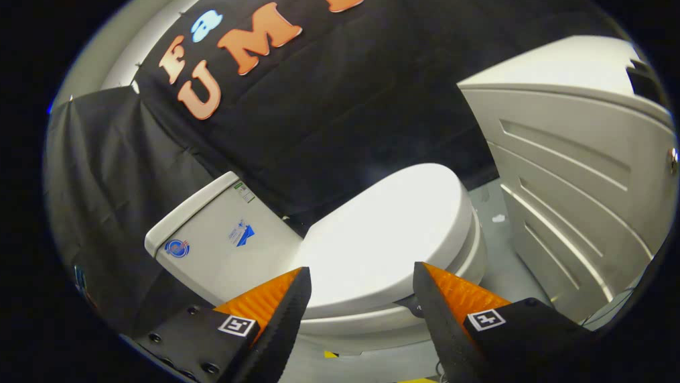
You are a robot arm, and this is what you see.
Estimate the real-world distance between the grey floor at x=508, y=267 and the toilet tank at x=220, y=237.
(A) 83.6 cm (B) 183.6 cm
(A) 83.6 cm
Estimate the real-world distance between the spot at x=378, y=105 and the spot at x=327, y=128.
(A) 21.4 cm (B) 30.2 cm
(B) 30.2 cm
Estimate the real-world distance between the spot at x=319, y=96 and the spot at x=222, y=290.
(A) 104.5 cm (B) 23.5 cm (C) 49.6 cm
(A) 104.5 cm
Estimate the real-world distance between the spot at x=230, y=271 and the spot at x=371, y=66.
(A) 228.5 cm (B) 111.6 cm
(B) 111.6 cm
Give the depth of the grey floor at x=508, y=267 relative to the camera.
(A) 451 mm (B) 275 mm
(A) 451 mm
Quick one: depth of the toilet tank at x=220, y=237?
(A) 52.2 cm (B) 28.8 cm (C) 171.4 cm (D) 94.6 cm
(A) 52.2 cm
